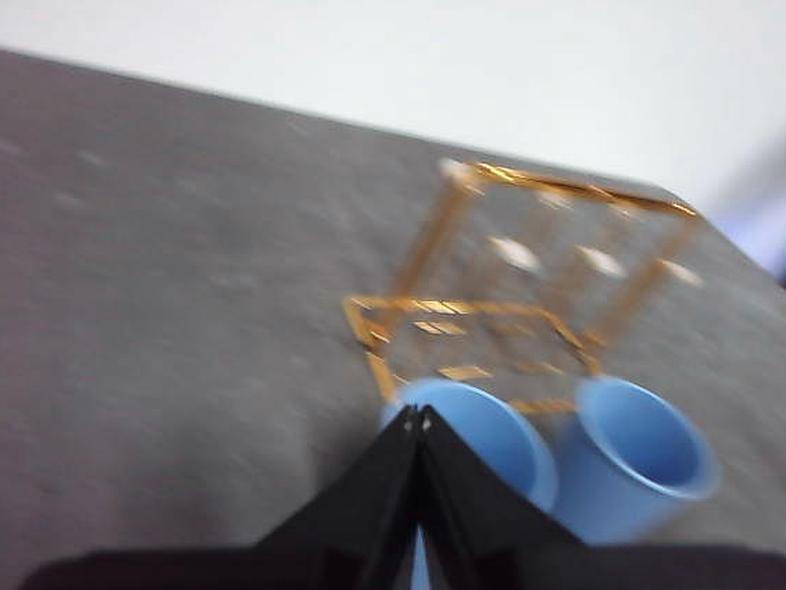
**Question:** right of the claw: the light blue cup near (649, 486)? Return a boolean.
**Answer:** true

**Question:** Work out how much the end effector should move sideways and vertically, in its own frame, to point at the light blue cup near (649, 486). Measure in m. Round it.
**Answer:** right 0.12 metres, then down 0.13 metres

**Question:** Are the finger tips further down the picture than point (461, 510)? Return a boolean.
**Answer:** false

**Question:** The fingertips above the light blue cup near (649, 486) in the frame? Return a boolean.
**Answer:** true

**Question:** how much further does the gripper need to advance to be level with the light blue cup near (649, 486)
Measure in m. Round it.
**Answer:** 0.16 metres

